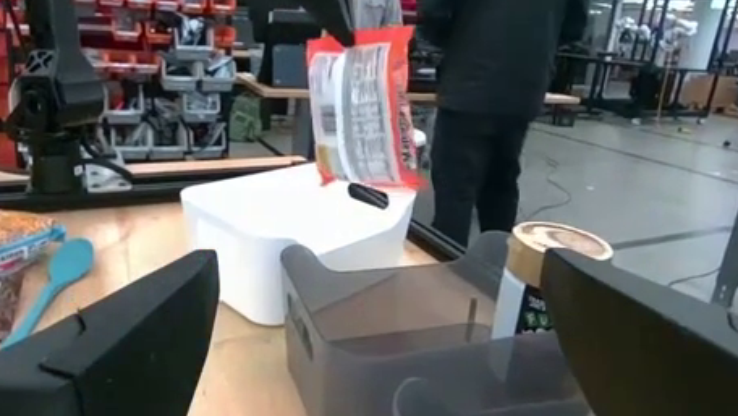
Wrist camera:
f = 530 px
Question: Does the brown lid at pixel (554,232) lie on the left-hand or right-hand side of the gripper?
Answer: right

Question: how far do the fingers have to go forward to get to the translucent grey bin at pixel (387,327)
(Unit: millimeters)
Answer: 251 mm

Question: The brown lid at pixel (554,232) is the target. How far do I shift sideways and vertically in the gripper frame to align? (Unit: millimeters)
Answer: 134 mm to the right; 93 mm down

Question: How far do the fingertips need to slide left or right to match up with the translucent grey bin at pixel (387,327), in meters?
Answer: 0.036 m to the right

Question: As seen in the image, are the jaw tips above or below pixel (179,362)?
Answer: above

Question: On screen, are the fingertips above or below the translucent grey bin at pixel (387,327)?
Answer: above

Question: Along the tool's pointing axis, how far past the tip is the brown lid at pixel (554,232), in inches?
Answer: 8.1 in

